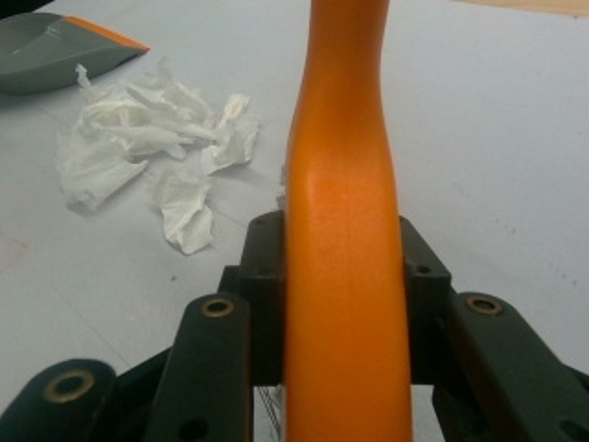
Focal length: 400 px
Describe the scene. A black gripper holds a long orange handle above a pale, slightly marked surface. Crumpled white tissue-like paper lies to the left, with part of a grey dustpan with an orange edge at the top left.
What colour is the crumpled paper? The crumpled paper is white.
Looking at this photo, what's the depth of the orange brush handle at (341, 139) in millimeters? Approx. 86 millimetres.
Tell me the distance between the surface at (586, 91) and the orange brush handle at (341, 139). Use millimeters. Approx. 260 millimetres.
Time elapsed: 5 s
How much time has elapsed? 5 seconds
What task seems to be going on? The robot seems to be sweeping up crumpled paper.
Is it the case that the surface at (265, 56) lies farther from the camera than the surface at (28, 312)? Yes.
